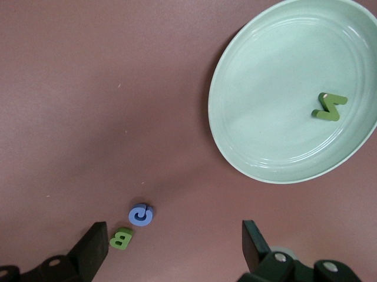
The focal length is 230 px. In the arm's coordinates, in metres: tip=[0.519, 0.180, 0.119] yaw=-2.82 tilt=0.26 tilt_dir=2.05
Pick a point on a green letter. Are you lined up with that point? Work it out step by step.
Green letter: at (329, 107)
Spot straight below the gripper: (175, 153)
Gap right in the picture ≈ 0.178 m
Gap up in the picture ≈ 0.054 m
Picture right, in the arm's axes = (cos(yaw), sin(yaw)) = (cos(-2.82), sin(-2.82)) = (-0.949, -0.316)
Picture up, in the arm's axes = (-sin(yaw), cos(yaw)) = (0.316, -0.949)
Move = gap right × picture right + gap up × picture up = 0.178 × (-0.949, -0.316) + 0.054 × (0.316, -0.949) = (-0.152, -0.107) m
Goal = tip + move = (0.519, 0.180) + (-0.152, -0.107) = (0.367, 0.073) m
Distance to move = √((-0.152)² + (-0.107)²) = 0.186 m
Lined up (within 0.02 m)? 0.186 ≥ 0.02, so no
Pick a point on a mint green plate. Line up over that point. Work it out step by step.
Mint green plate: at (277, 106)
Spot straight below the gripper: (175, 153)
Gap right in the picture ≈ 0.120 m
Gap up in the picture ≈ 0.056 m
Picture right, in the arm's axes = (cos(yaw), sin(yaw)) = (cos(-2.82), sin(-2.82)) = (-0.949, -0.316)
Picture up, in the arm's axes = (-sin(yaw), cos(yaw)) = (0.316, -0.949)
Move = gap right × picture right + gap up × picture up = 0.120 × (-0.949, -0.316) + 0.056 × (0.316, -0.949) = (-0.096, -0.091) m
Goal = tip + move = (0.519, 0.180) + (-0.096, -0.091) = (0.423, 0.089) m
Distance to move = √((-0.096)² + (-0.091)²) = 0.132 m
Lined up already (within 0.02 m)? 0.132 ≥ 0.02, so no
